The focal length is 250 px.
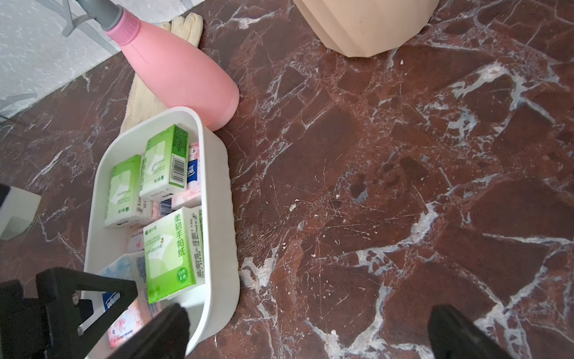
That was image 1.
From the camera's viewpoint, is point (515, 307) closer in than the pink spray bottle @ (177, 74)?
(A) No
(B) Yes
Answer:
B
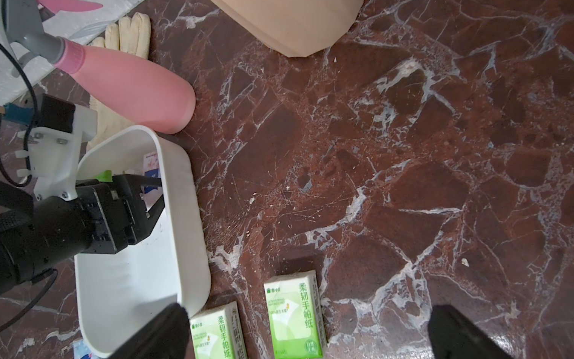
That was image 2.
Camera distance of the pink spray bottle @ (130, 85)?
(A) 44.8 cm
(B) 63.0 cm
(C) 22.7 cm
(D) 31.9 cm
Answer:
D
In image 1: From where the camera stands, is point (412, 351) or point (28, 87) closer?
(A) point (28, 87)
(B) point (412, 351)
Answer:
B
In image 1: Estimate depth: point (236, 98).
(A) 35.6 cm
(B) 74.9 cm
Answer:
A
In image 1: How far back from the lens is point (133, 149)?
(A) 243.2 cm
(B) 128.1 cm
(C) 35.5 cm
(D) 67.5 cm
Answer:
C
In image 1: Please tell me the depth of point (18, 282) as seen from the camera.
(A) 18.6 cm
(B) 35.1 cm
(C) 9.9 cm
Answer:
A
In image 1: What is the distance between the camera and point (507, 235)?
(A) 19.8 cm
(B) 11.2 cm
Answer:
A
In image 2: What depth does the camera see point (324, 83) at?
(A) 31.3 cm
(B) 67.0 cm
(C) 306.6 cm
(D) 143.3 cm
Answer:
A
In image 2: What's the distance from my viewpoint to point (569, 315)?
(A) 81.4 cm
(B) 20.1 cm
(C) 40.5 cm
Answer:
B
